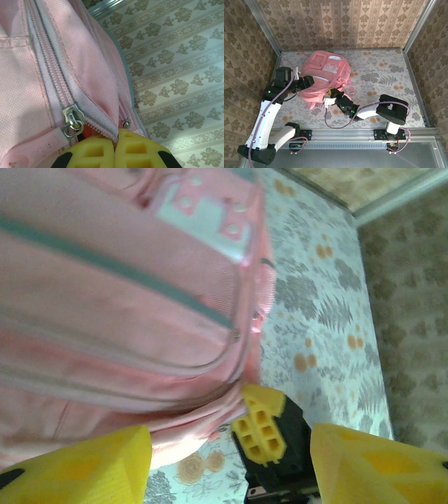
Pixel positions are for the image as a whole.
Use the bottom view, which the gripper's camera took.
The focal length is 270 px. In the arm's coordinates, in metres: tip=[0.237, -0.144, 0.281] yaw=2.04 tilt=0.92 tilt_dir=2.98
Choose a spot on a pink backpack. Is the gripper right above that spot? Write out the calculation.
Pink backpack: at (119, 294)
Going straight down, the gripper lands at: (120, 421)
Gap right in the picture ≈ -0.010 m
Gap up in the picture ≈ 0.093 m
Picture right, in the arm's axes = (cos(yaw), sin(yaw)) = (cos(2.04), sin(2.04)) = (-0.452, 0.892)
Picture up, in the arm's axes = (-sin(yaw), cos(yaw)) = (-0.892, -0.452)
Move = gap right * picture right + gap up * picture up = -0.010 * (-0.452, 0.892) + 0.093 * (-0.892, -0.452) = (-0.078, -0.051) m
New position = tip + move = (0.237, -0.144) + (-0.078, -0.051) = (0.159, -0.195) m
Length of the move = sqrt((-0.078)^2 + (-0.051)^2) = 0.093 m
Lined up (within 0.02 m)? 0.093 >= 0.02, so no
